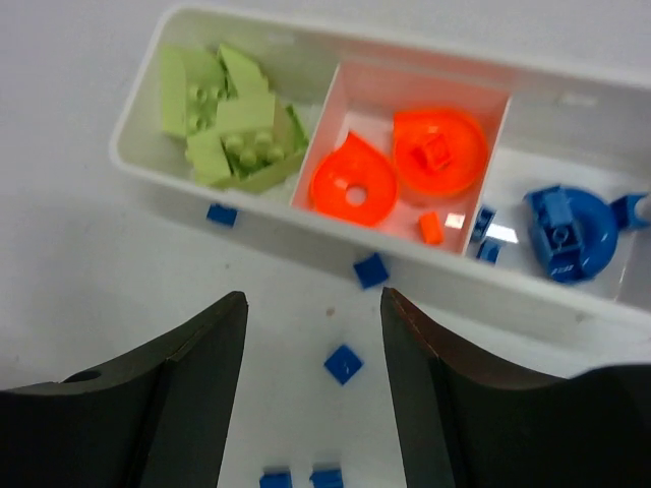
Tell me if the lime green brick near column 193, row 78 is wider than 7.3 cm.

No

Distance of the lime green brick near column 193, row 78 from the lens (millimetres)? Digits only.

220

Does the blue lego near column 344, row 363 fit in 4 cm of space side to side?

Yes

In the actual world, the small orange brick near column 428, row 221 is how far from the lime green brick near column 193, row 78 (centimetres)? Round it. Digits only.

15

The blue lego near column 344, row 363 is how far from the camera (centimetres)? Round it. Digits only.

22

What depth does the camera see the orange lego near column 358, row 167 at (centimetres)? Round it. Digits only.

22

